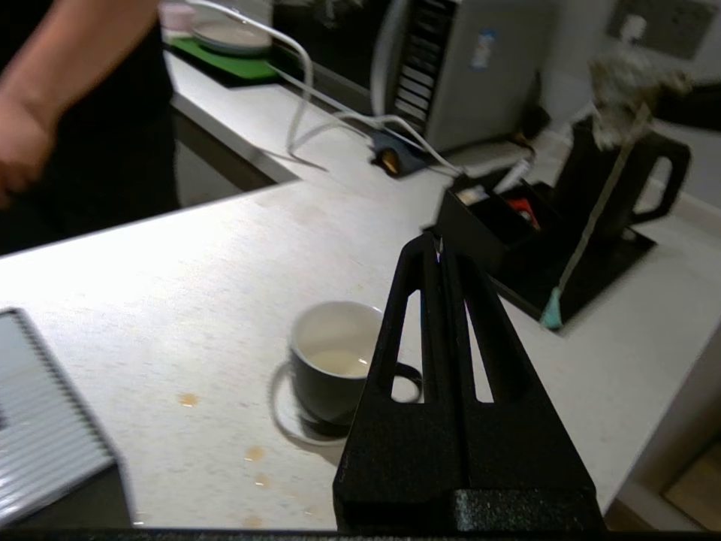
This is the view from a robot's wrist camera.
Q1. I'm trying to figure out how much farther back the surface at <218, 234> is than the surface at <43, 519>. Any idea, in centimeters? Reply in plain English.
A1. The offset in depth of the surface at <218, 234> relative to the surface at <43, 519> is 41.5 centimeters.

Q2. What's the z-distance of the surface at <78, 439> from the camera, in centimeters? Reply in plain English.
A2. The surface at <78, 439> appears at a camera distance of 23.8 centimeters.

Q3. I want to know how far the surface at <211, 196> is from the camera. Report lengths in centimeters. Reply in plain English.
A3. The surface at <211, 196> appears at a camera distance of 105.9 centimeters.

